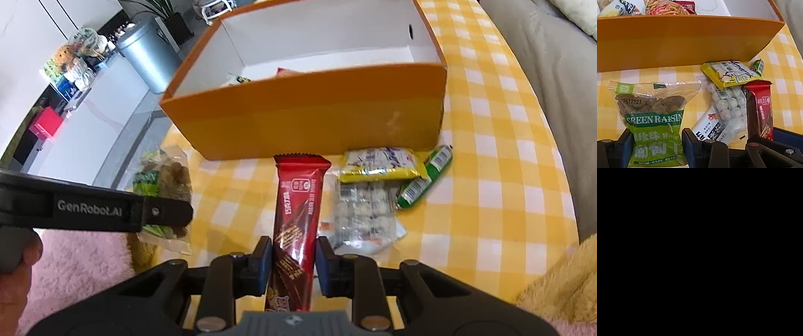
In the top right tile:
How far off is the green raisin packet at (x=653, y=121) from whoever took this picture? No need to be exact. Write numbers in words. -> thirteen centimetres
Along the viewing direction, how far away is the yellow packet at (x=729, y=72)? No need to be exact. Write numbers in words. -> thirty centimetres
Give me the depth of the red snack bag at (x=667, y=6). No need to be exact. Write numbers in words. -> twenty-six centimetres
For the log: distance between point (x=685, y=14) and the orange box at (x=672, y=42)? No need to be exact. Write numbers in words. -> six centimetres
what depth is the yellow-white snack bag at (x=616, y=7) at
No need to be exact. Write numbers in words. -> twenty-four centimetres
Can you tell if the orange box at (x=672, y=42) is more than 10 centimetres away from the camera? True or false? -> true
Looking at this photo, would you say point (x=617, y=126) is nearer to the camera than point (x=685, y=14)? True or false? -> true
For this image, determine the depth of point (x=600, y=73). No need to be exact. Write numbers in words. -> twenty-seven centimetres
